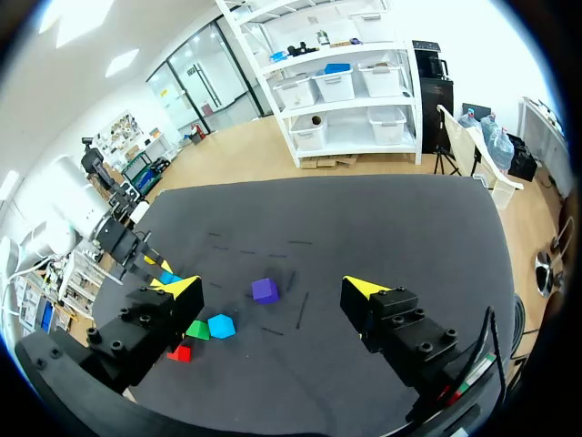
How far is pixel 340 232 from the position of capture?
319 mm

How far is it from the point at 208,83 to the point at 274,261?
14.493 ft

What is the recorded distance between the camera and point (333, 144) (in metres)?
1.574

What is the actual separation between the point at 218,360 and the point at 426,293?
1.081 feet

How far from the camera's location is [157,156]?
415.5 centimetres

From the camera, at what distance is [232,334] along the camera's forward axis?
0.839 ft

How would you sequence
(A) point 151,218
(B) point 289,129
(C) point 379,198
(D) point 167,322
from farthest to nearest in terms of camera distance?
(B) point 289,129, (A) point 151,218, (C) point 379,198, (D) point 167,322

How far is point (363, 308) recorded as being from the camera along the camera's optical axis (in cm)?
7.5

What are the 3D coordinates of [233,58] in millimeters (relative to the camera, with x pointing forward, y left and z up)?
(2670, 832, 2844)

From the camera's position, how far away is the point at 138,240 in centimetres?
31.2

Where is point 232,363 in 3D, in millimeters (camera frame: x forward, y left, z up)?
(222, 71, -236)

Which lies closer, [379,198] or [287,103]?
[379,198]

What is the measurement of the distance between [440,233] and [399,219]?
0.082 m

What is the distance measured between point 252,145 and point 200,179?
91.3 centimetres

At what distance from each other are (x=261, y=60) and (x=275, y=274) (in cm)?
236.3

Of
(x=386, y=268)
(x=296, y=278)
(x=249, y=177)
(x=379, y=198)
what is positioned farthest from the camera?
(x=249, y=177)

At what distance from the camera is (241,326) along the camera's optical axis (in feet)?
0.872

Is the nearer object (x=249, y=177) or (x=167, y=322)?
(x=167, y=322)

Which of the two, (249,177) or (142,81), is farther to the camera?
(142,81)

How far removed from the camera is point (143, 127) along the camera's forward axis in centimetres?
371.9

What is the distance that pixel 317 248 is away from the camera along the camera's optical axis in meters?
0.317

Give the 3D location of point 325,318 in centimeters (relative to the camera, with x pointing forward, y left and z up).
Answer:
(23.3, -6.6, -14.9)

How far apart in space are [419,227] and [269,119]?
3500 mm
